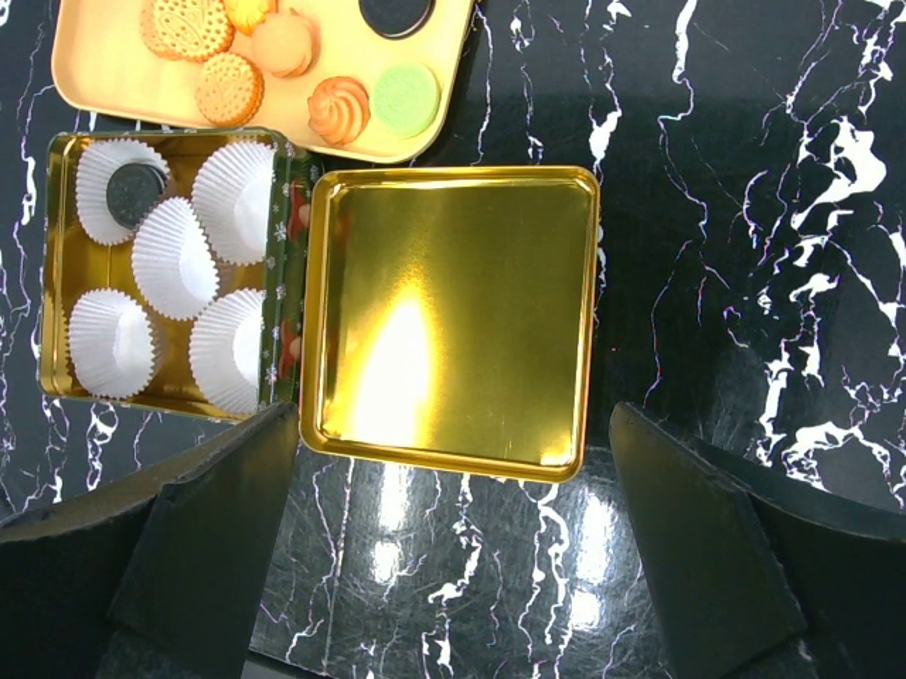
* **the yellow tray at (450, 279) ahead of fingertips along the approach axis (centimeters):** 16.3
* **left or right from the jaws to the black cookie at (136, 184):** left
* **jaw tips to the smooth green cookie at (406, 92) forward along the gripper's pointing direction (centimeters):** 24.5
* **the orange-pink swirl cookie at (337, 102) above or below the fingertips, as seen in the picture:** above
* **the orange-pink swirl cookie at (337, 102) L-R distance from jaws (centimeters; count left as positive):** 7.1
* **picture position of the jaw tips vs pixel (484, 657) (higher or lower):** higher
